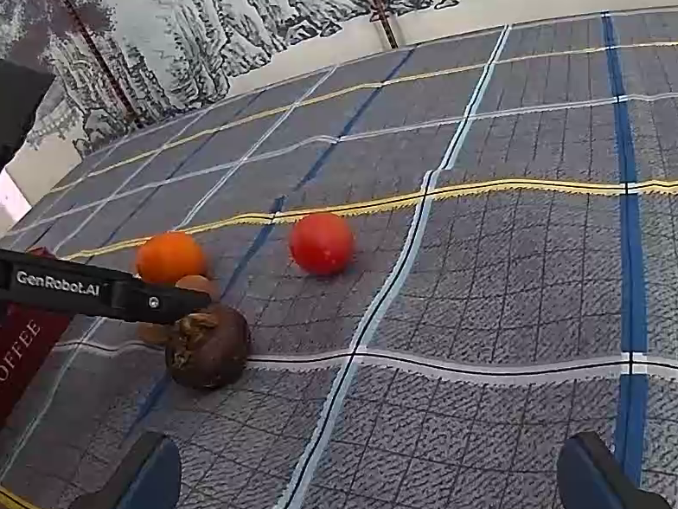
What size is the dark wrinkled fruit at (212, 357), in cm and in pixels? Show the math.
Actual span ≈ 3.4 cm
Endpoints: (193, 314), (224, 384)
Span in the image = √((224 - 193)² + (384 - 314)²) = 77 px
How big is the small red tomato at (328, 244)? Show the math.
Actual span ≈ 3.1 cm
Endpoints: (289, 244), (353, 244)
Span in the image = 353 - 289 = 64 px
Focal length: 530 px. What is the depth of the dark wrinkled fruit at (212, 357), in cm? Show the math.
Distance from the camera = focal length × actual span / span in the image = 530 × 3.4 / 77 = 23.4 cm
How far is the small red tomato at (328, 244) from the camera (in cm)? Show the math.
Distance from the camera = focal length × actual span / span in the image = 530 × 3.1 / 64 = 25.7 cm
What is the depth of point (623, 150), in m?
0.253
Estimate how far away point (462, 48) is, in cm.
48.2
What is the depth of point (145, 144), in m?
0.681
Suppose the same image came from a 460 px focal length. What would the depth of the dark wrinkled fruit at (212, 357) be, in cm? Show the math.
Distance from the camera = focal length × actual span / span in the image = 460 × 3.4 / 77 = 20.3 cm
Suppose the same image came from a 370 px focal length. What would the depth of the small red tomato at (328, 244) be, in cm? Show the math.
Distance from the camera = focal length × actual span / span in the image = 370 × 3.1 / 64 = 17.9 cm
